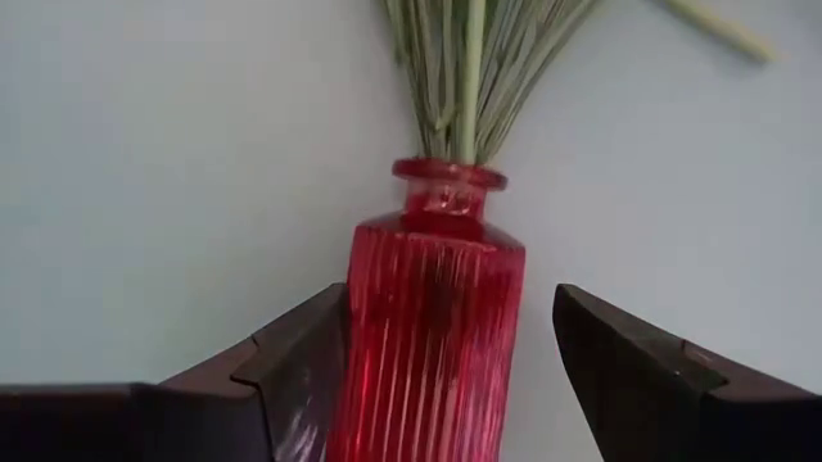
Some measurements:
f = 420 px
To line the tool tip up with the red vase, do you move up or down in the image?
Up

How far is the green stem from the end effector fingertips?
About 7.5 cm

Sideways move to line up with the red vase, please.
0.5 cm left

